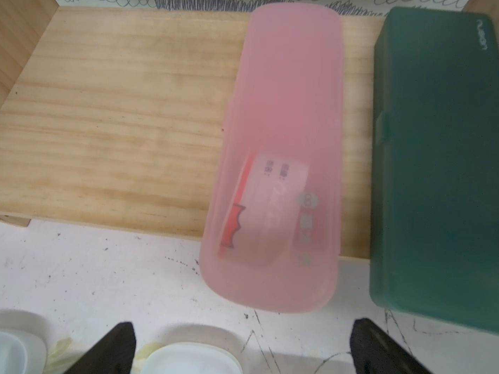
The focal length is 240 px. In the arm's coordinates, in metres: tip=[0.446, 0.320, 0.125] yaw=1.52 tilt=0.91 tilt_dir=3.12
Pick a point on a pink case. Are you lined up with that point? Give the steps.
Pink case: at (279, 156)
Where the gripper would land if lowered vertically: (247, 325)
Gap right in the picture ≈ 0.023 m
Gap up in the picture ≈ 0.088 m
Picture right, in the arm's axes = (cos(yaw), sin(yaw)) = (cos(1.52), sin(1.52)) = (0.051, 0.999)
Picture up, in the arm's axes = (-sin(yaw), cos(yaw)) = (-0.999, 0.051)
Move = gap right × picture right + gap up × picture up = 0.023 × (0.051, 0.999) + 0.088 × (-0.999, 0.051) = (-0.087, 0.027) m
Target = tip + move = (0.446, 0.320) + (-0.087, 0.027) = (0.359, 0.347) m
Length of the move = √((-0.087)² + 0.027²) = 0.091 m
Lined up (within 0.02 m)? 0.091 ≥ 0.02, so no
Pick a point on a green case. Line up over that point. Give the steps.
Green case: at (447, 167)
Where the gripper would land if lowered vertically: (247, 325)
Gap right in the picture ≈ 0.113 m
Gap up in the picture ≈ 0.076 m
Picture right, in the arm's axes = (cos(yaw), sin(yaw)) = (cos(1.52), sin(1.52)) = (0.051, 0.999)
Picture up, in the arm's axes = (-sin(yaw), cos(yaw)) = (-0.999, 0.051)
Move = gap right × picture right + gap up × picture up = 0.113 × (0.051, 0.999) + 0.076 × (-0.999, 0.051) = (-0.070, 0.117) m
Target = tip + move = (0.446, 0.320) + (-0.070, 0.117) = (0.376, 0.437) m
Length of the move = √((-0.070)² + 0.117²) = 0.136 m
Lined up to begin with (within 0.02 m)? 0.136 ≥ 0.02, so no
